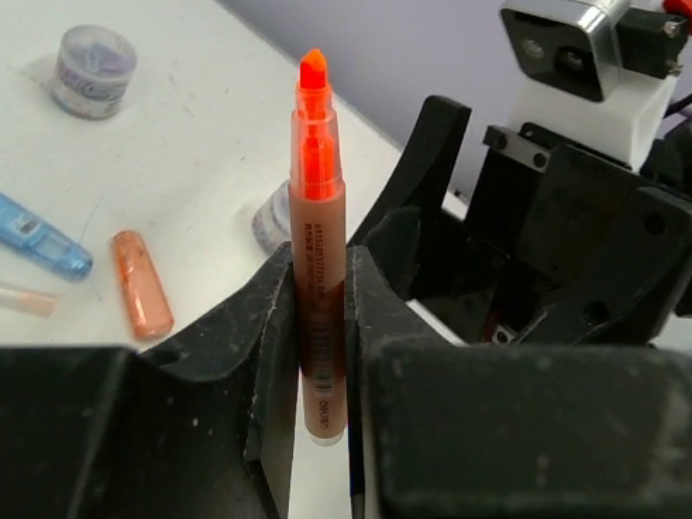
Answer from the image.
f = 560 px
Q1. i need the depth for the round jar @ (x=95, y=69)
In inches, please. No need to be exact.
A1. Roughly 17 in

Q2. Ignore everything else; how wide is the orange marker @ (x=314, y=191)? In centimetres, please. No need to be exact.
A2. Roughly 1 cm

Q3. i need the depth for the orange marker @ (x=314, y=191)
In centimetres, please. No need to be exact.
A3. Roughly 10 cm

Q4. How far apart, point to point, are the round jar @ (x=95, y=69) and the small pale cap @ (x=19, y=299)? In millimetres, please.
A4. Roughly 186 mm

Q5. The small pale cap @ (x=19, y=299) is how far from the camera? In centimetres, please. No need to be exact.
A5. Roughly 35 cm

